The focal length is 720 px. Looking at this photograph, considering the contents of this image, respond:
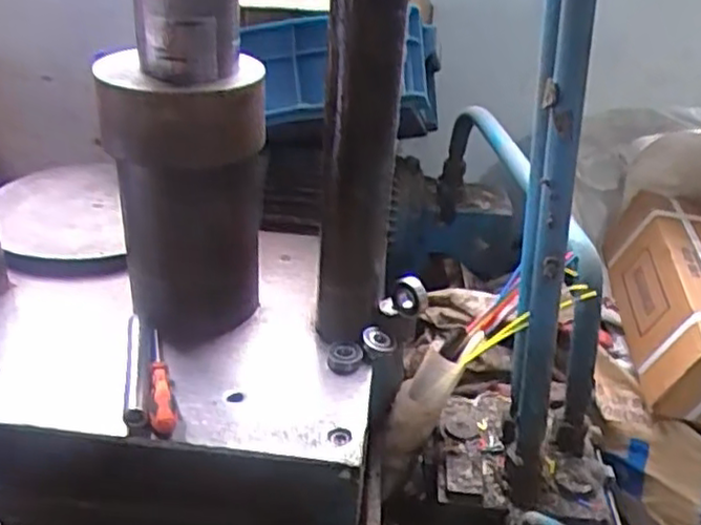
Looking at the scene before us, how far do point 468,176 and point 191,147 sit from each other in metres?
0.603

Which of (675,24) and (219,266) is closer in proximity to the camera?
(219,266)

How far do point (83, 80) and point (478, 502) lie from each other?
913mm

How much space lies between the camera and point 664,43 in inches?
44.43

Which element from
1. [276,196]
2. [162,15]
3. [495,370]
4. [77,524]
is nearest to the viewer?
[162,15]

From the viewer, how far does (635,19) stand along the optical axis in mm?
1073

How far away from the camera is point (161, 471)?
60.2 centimetres

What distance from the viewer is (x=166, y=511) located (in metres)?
0.632

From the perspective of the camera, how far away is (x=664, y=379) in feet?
3.292

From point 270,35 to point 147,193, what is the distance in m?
0.279

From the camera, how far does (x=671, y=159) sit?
111.9 centimetres

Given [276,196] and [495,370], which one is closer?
[495,370]

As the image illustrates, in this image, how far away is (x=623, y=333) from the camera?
1.137 metres

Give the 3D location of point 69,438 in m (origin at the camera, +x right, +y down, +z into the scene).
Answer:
(-0.233, 0.146, 0.594)

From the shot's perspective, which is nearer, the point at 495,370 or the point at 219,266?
the point at 219,266

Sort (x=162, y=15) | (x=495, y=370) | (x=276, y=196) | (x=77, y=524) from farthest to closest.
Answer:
(x=276, y=196)
(x=495, y=370)
(x=77, y=524)
(x=162, y=15)

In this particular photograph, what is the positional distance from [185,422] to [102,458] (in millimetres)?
73

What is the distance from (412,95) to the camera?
34.00 inches

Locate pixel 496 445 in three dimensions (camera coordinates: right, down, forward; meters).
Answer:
(0.149, 0.186, 0.729)

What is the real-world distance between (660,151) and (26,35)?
102.4 centimetres

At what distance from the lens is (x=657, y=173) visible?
3.811 ft

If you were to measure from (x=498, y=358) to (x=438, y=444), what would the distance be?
0.523ft

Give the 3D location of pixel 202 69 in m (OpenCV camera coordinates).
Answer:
(-0.124, -0.160, 0.597)
